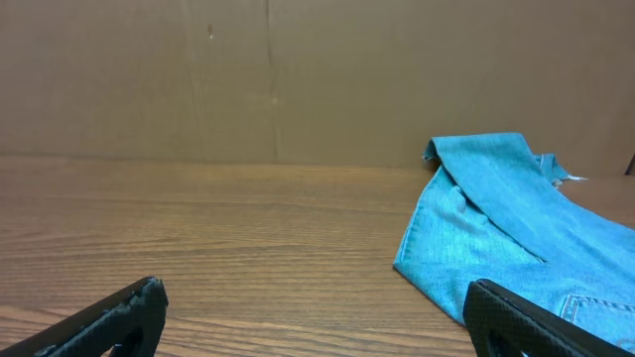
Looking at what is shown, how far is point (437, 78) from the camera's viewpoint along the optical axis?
21.73 inches

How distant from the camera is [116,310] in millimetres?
72

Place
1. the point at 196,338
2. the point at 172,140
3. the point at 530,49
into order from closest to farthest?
the point at 196,338, the point at 530,49, the point at 172,140

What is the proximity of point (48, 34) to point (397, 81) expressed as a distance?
0.62 meters

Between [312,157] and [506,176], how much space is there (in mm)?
341

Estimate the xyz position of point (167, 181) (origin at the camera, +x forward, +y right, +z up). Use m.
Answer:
(0.569, -0.261, -0.008)

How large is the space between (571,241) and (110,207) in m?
0.65

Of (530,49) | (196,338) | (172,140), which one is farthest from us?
(172,140)

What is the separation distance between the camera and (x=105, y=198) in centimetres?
51.7

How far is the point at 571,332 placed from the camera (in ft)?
0.20

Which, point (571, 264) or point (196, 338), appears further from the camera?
point (571, 264)

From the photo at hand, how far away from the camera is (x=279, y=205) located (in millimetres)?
499

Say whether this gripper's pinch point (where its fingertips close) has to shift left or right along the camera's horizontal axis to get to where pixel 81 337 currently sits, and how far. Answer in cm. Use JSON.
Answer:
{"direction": "left", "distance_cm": 4.5}

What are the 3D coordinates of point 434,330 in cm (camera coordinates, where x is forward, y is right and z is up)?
(29.7, 11.1, -14.3)

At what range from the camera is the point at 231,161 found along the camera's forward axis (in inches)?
25.56

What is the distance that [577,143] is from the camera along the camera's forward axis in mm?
585

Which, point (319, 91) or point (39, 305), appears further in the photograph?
point (319, 91)

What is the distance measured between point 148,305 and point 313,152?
55.1cm

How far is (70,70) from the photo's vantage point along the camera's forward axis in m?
0.59

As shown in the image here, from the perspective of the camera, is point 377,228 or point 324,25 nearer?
point 377,228

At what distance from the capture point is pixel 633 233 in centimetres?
42.8

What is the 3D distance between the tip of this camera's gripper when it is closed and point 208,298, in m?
0.28

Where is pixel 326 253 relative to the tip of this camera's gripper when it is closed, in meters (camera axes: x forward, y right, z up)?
(0.301, 0.015, -0.059)

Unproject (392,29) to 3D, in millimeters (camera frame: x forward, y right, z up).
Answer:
(522, 127, 241)

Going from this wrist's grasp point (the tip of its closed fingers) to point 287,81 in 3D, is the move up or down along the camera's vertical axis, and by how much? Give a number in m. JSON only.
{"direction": "up", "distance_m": 0.204}

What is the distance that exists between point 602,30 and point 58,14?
0.89 meters

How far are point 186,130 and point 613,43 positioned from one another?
0.75 metres
